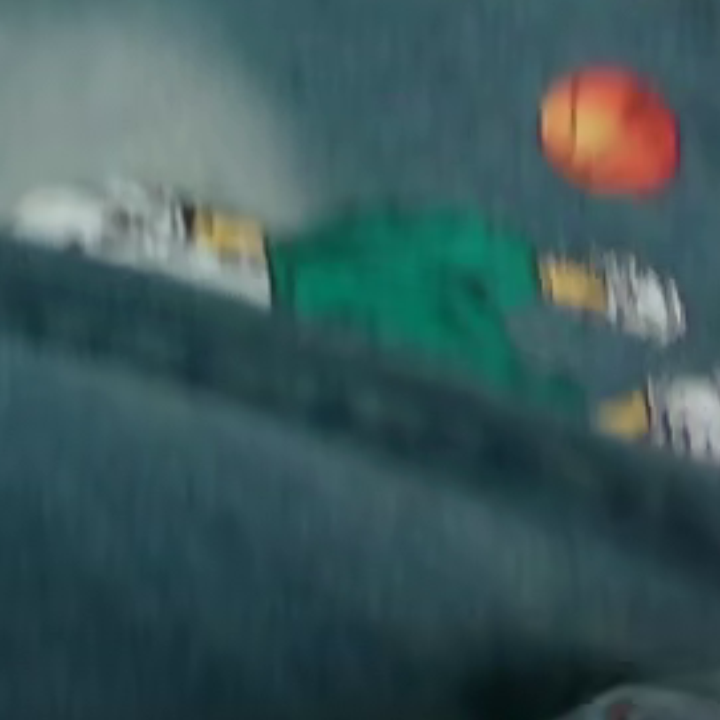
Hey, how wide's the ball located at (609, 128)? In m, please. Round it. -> 0.03
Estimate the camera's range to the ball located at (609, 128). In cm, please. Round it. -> 33
